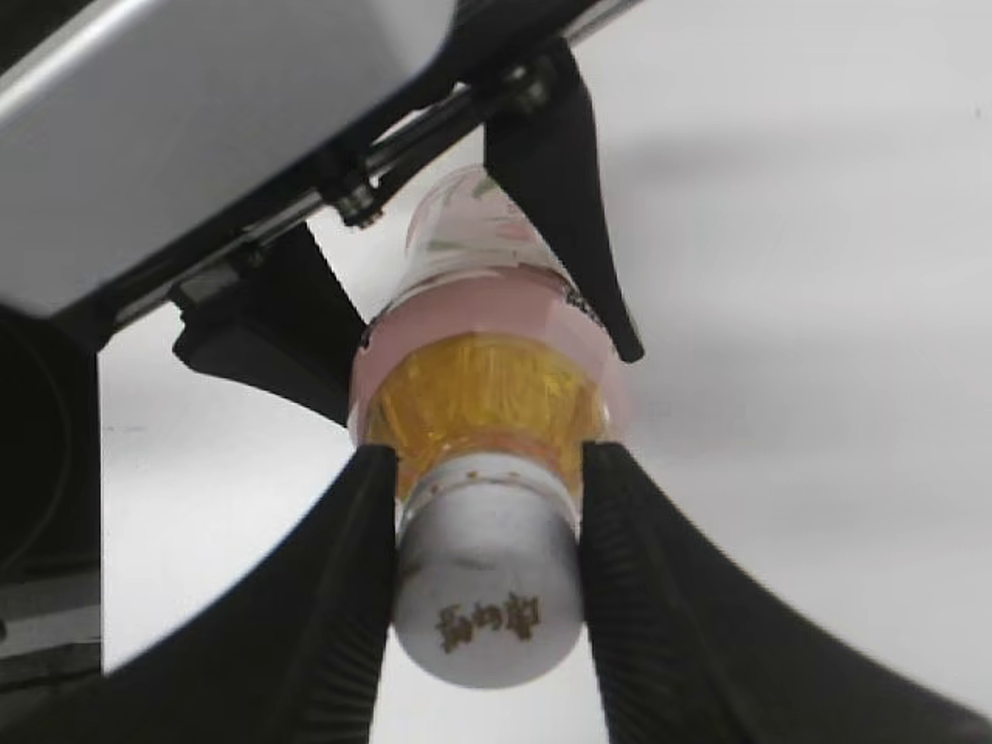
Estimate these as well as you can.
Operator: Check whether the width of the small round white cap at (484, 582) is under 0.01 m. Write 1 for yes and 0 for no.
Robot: 0
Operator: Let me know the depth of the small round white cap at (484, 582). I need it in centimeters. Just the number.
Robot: 10.1
